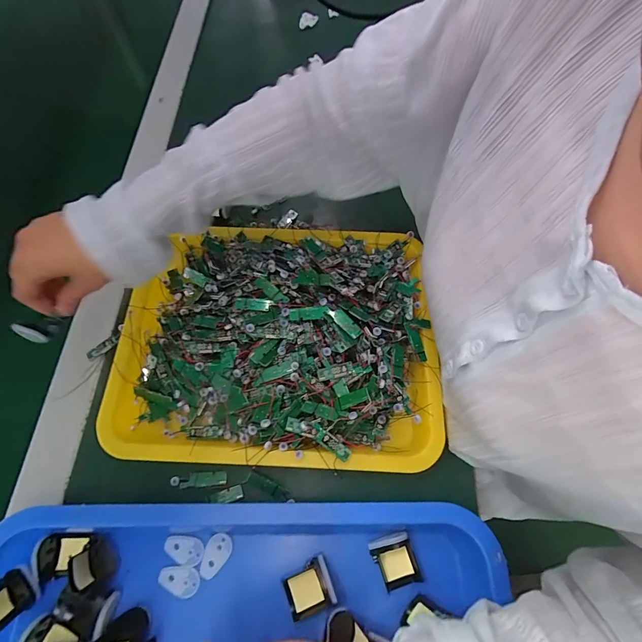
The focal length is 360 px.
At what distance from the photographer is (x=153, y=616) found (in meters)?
0.31

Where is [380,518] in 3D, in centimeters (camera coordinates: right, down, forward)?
(5.1, 16.9, 30.5)

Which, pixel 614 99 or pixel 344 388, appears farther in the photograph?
pixel 344 388

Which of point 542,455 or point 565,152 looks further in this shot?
point 542,455

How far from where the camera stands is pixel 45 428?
35.7cm

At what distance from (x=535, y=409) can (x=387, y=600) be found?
22.1 centimetres

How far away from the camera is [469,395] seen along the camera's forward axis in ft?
0.87

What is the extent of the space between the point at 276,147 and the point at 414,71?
12.2cm

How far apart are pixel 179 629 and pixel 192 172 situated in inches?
14.93

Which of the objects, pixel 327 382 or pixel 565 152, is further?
pixel 327 382

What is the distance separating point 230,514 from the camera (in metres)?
0.30

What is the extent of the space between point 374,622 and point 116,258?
1.211 feet

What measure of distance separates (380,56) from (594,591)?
1.278ft

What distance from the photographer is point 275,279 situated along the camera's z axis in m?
0.38

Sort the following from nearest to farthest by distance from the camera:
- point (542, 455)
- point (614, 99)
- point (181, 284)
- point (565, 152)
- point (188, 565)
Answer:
point (614, 99) → point (565, 152) → point (542, 455) → point (188, 565) → point (181, 284)

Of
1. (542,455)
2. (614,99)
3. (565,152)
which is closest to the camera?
(614,99)

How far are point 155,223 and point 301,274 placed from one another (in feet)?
0.48

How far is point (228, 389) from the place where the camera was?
0.35 meters

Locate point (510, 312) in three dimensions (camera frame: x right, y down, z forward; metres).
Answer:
(0.122, -0.005, 0.231)

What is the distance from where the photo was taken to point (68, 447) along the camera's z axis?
360 mm

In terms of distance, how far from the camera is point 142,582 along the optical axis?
1.031 ft

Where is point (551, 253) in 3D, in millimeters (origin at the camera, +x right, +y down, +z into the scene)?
(130, -38, 201)

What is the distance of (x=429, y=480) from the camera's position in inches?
13.88
